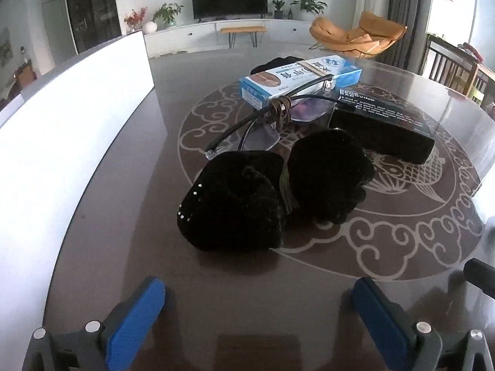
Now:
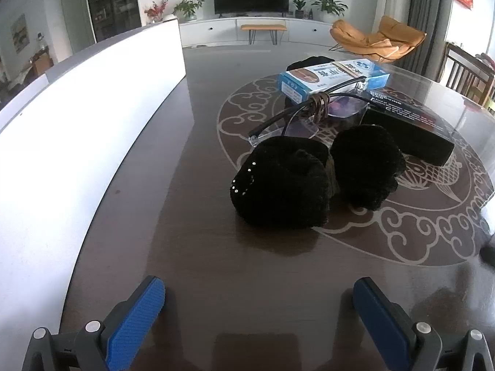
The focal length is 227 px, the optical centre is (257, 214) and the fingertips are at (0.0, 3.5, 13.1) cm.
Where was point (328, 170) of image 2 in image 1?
[282, 185]
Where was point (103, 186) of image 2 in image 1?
[71, 210]
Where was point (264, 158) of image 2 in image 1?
[211, 178]
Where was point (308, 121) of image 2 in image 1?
[271, 128]
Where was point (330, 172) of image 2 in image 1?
[285, 187]
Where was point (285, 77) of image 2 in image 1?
[244, 83]
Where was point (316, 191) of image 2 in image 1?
[263, 213]
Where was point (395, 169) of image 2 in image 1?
[360, 178]
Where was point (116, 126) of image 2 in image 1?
[82, 148]
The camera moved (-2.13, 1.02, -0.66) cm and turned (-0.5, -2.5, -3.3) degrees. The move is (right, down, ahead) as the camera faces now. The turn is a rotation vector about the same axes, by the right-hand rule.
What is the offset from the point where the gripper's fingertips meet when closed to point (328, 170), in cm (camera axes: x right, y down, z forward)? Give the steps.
Match in image 1: (282, 185)
Lens distortion: too large to triangulate
Depth ~ 13.1 cm
Right of the camera ~ 4.3 cm
Down from the camera ~ -2.7 cm
Offset = (right, down, depth) - fingertips = (4.3, -2.7, 13.1) - (0.0, 3.5, 13.1) = (4.3, -6.2, 0.0) cm
Between the fingers? no
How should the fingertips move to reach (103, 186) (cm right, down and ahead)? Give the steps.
Match in image 1: (71, 210)
Lens distortion: too large to triangulate
Depth ~ 14.8 cm
Right of the camera ~ -12.1 cm
Down from the camera ~ -2.2 cm
Offset = (right, down, depth) - fingertips = (-12.1, -2.2, 14.8) - (0.0, 3.5, 13.1) = (-12.1, -5.7, 1.7) cm
Between the fingers? no
